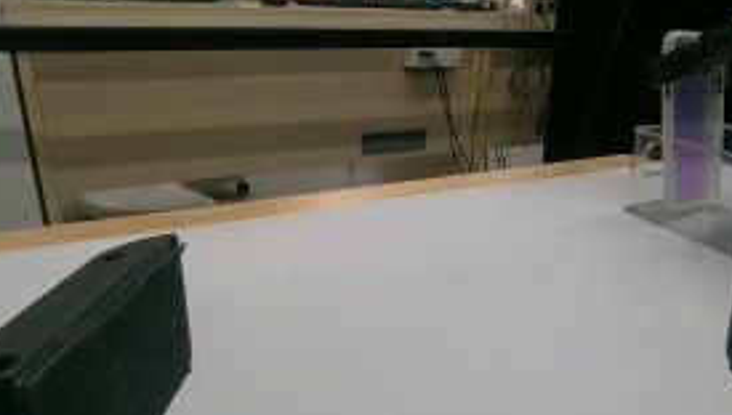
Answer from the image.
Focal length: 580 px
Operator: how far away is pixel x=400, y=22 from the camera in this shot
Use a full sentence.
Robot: The camera is separated from pixel x=400, y=22 by 1.46 meters.
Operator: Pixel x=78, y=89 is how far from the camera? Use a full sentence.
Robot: Pixel x=78, y=89 lies at roughly 1.32 meters from the camera.
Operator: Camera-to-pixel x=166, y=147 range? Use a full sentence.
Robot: The camera depth at pixel x=166, y=147 is 1.45 meters.
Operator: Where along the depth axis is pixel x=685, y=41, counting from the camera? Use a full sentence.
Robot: Relative to the camera, pixel x=685, y=41 sits at a depth of 0.44 meters.
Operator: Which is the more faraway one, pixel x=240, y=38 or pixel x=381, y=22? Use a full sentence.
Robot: Measured from the camera, the farther of pixel x=240, y=38 and pixel x=381, y=22 is pixel x=381, y=22.
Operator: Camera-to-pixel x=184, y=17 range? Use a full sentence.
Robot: Relative to the camera, pixel x=184, y=17 sits at a depth of 1.32 meters.
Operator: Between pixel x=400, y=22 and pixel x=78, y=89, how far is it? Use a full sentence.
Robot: The straight-line distance between pixel x=78, y=89 and pixel x=400, y=22 is 0.77 meters.
